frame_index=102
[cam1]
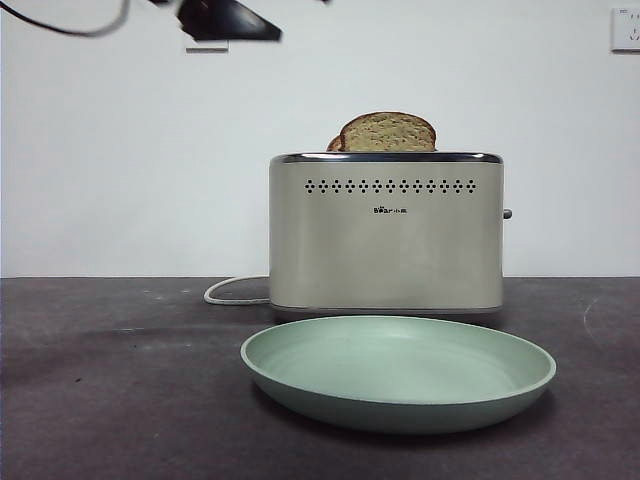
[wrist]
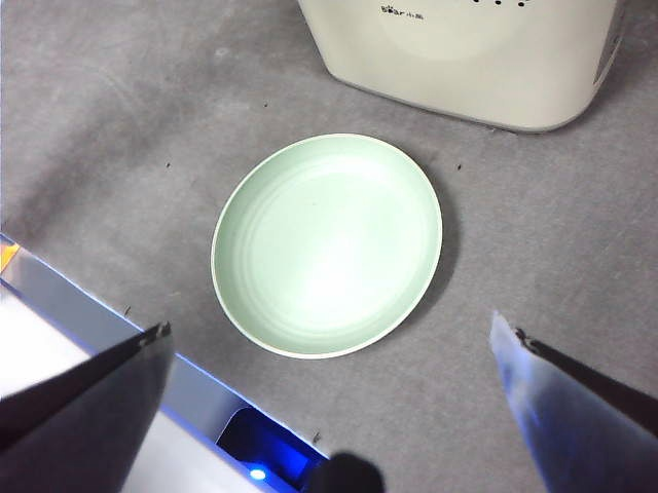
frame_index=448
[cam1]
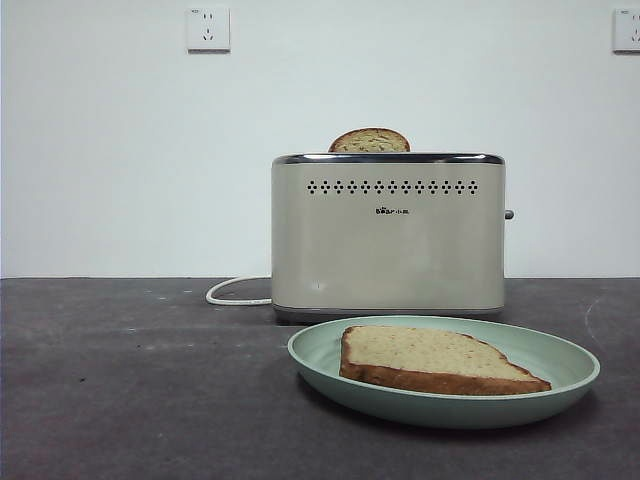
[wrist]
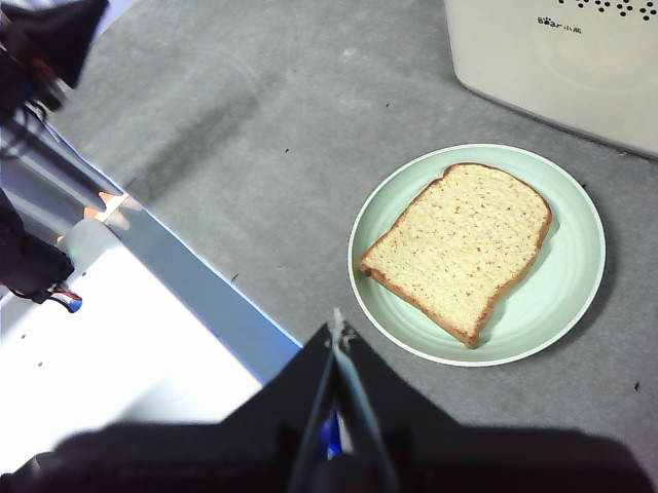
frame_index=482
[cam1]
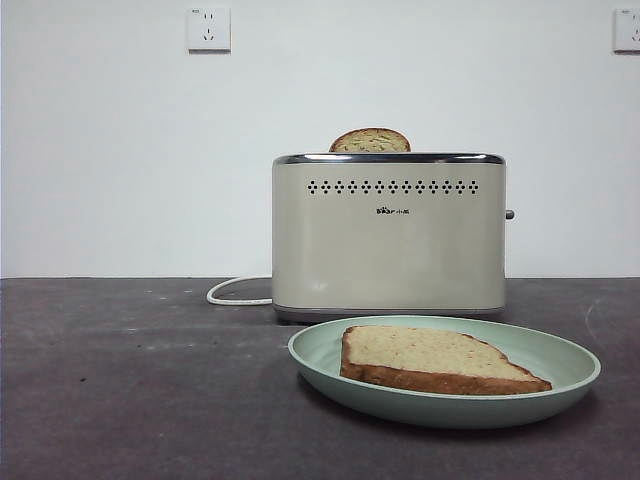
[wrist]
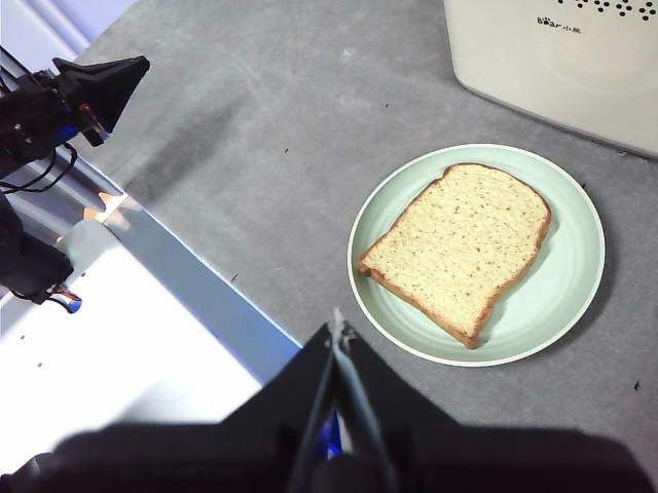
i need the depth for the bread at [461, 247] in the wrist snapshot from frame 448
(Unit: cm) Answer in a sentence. I'd say 37.9cm.
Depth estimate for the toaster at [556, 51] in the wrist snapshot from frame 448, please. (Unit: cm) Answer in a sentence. It's roughly 34.3cm from the lens.
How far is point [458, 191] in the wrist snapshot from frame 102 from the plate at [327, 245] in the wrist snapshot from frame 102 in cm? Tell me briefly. Best guess: 11.9cm.
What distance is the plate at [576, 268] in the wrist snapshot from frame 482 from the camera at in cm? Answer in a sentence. The depth is 35.7cm.
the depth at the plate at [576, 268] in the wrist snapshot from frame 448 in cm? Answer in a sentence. Its depth is about 35.9cm.
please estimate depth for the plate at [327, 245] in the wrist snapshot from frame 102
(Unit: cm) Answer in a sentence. That's 39.5cm.
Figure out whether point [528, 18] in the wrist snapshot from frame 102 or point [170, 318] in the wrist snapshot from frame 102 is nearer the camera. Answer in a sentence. It looks like point [528, 18] in the wrist snapshot from frame 102 is nearer.
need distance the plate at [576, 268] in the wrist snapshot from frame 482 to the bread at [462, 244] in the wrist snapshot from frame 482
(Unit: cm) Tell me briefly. 8.5cm
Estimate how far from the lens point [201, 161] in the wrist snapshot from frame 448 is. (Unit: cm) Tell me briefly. Looks like 55.5cm.
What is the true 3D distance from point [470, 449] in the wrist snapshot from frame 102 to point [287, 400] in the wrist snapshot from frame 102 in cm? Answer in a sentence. It's about 13.8cm.
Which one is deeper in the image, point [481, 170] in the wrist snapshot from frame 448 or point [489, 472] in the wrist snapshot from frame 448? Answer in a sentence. Point [481, 170] in the wrist snapshot from frame 448 is the more distant one.
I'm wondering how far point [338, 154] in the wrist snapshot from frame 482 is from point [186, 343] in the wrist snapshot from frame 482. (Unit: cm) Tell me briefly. Roughly 24.5cm.
